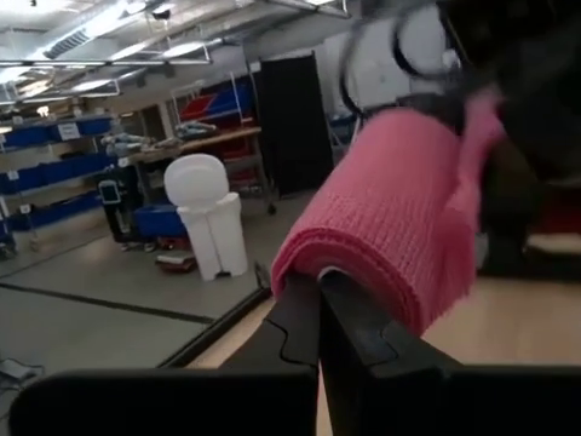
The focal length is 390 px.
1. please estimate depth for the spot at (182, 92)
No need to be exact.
approximately 5.8 metres
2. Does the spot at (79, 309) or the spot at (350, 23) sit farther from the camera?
the spot at (350, 23)
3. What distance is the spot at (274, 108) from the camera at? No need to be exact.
approximately 4.7 metres
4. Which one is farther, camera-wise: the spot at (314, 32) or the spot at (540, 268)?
the spot at (314, 32)
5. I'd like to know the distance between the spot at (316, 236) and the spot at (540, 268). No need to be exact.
approximately 0.6 metres
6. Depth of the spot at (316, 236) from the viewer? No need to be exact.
approximately 0.1 metres
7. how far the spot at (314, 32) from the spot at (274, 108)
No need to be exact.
approximately 1.5 metres
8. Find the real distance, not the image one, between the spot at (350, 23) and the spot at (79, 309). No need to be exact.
approximately 4.6 metres
